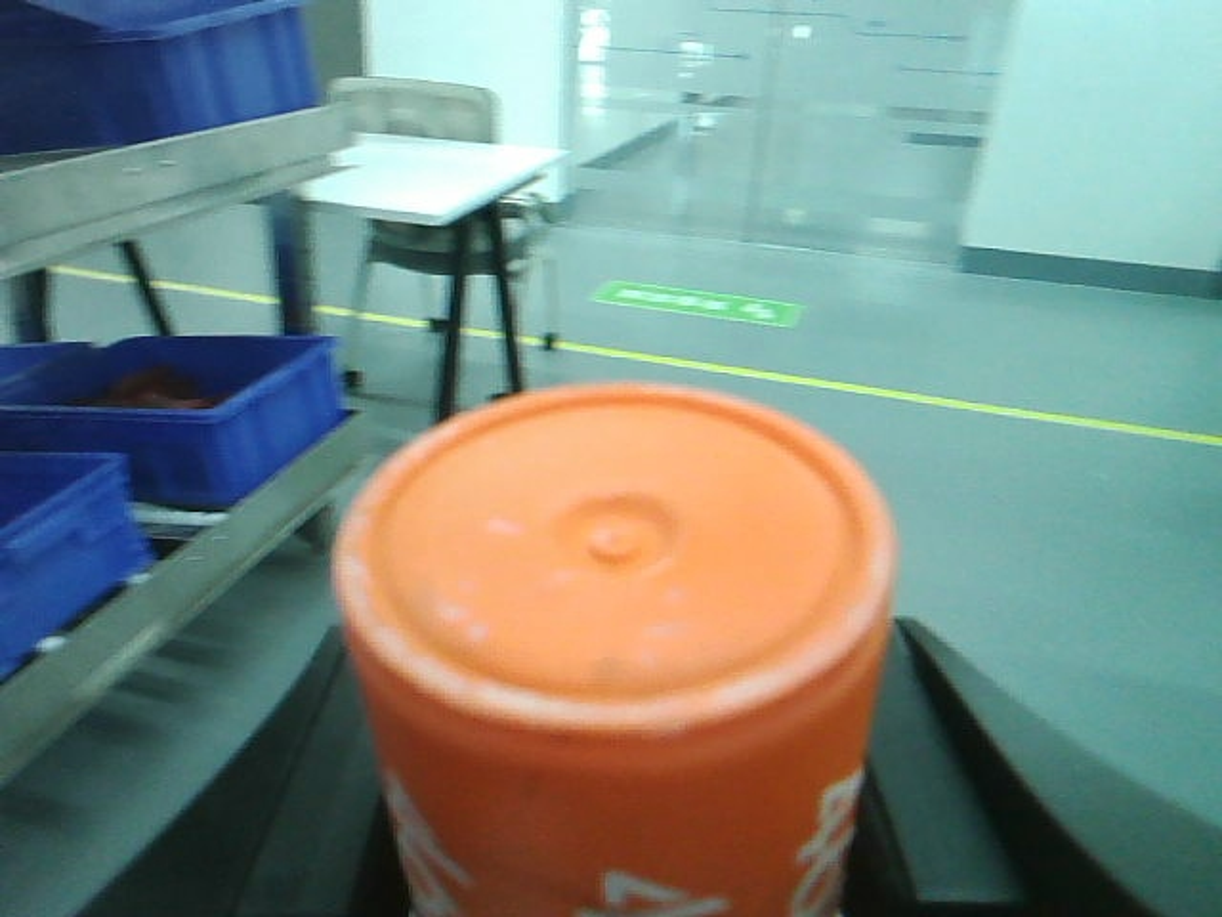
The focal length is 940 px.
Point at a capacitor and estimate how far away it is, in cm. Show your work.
Position in the image: (611, 595)
Edge pixels: (350, 650), (884, 650)
Apparent span = 884 − 350 = 534 px
Real span ≈ 4.2 cm
Distance from the camera = focal length × real span / apparent span = 940 × 4.2 / 534 = 7.4 cm
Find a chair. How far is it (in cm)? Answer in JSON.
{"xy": [392, 106], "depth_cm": 231.0}
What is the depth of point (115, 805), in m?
1.351
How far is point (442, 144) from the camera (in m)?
2.034
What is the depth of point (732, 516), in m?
0.081
